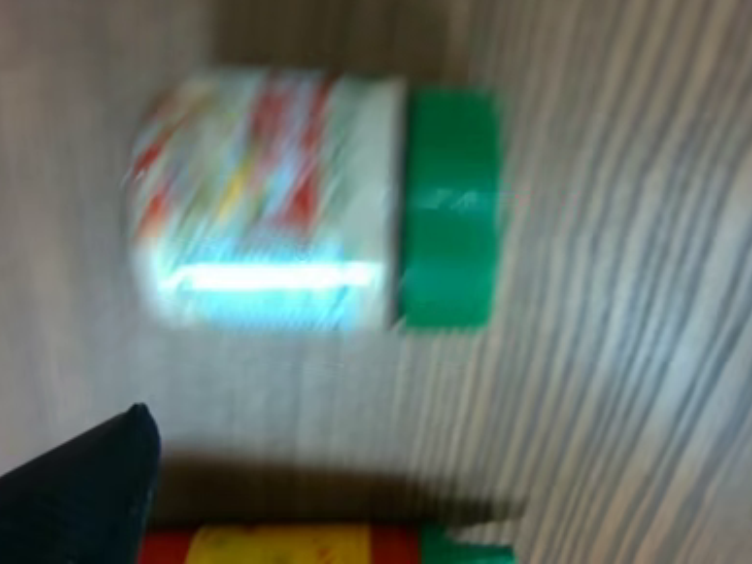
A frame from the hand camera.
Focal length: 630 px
- the green lid at (453, 119) tip-to-tip length: 0.06 m.
- the green lid at (453, 119) real width: 0.02 m.
